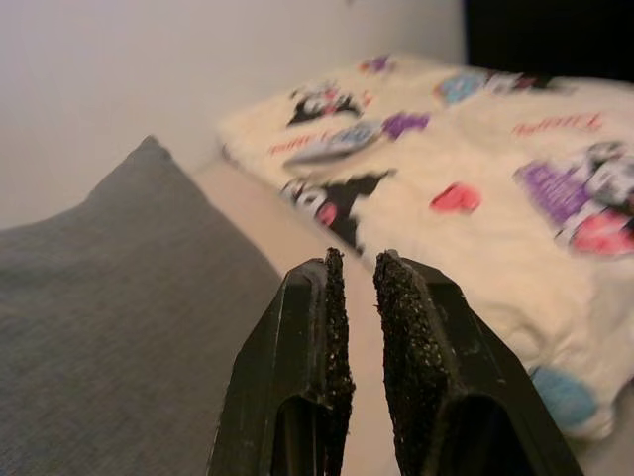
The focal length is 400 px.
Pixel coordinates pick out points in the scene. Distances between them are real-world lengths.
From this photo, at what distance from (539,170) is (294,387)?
0.689 meters

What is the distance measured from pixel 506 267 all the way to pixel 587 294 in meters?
0.091

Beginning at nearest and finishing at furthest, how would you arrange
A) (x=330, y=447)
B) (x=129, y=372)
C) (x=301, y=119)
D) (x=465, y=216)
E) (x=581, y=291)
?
(x=330, y=447) < (x=129, y=372) < (x=581, y=291) < (x=465, y=216) < (x=301, y=119)

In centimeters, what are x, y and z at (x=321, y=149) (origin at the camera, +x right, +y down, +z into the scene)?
(1.4, -18.4, 87.1)

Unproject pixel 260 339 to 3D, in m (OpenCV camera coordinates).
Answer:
(-0.010, 0.018, 0.071)

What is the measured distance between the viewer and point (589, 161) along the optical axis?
0.626 metres

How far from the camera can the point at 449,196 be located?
646 mm

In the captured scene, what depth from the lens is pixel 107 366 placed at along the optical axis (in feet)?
0.629

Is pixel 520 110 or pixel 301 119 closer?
pixel 520 110

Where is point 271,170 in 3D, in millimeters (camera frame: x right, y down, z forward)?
(-96, -144, 900)

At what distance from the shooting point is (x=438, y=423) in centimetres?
6.3

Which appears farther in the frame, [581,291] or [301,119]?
[301,119]

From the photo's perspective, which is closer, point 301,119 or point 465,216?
point 465,216

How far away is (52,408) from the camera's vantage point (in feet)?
0.556

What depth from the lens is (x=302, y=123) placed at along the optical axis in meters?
1.013

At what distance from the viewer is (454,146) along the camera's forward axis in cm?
76.0

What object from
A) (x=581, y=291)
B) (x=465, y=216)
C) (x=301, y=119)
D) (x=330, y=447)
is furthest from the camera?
(x=301, y=119)

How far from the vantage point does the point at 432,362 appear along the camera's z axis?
0.065m

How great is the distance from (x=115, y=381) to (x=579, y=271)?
514 mm

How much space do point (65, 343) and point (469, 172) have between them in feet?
2.102

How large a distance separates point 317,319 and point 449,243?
53.4cm

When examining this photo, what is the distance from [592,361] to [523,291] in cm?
10.0

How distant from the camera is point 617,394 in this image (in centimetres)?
44.6
